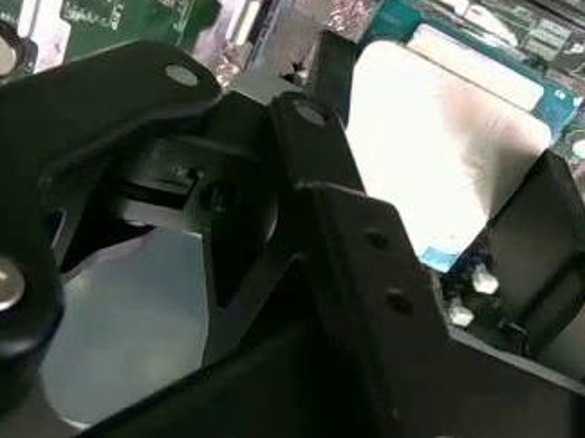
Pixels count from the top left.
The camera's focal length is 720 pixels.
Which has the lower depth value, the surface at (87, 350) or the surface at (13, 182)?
the surface at (13, 182)
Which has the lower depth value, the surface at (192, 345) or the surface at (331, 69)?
the surface at (331, 69)
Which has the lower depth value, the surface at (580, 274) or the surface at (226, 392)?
the surface at (226, 392)
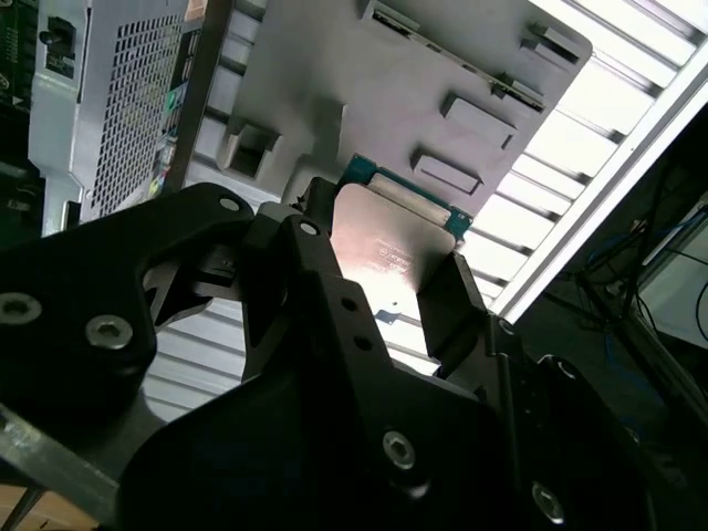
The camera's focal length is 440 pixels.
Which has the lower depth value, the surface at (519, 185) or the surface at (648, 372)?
the surface at (519, 185)
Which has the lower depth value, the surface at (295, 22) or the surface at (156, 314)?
the surface at (156, 314)
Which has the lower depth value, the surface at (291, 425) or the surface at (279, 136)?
the surface at (291, 425)
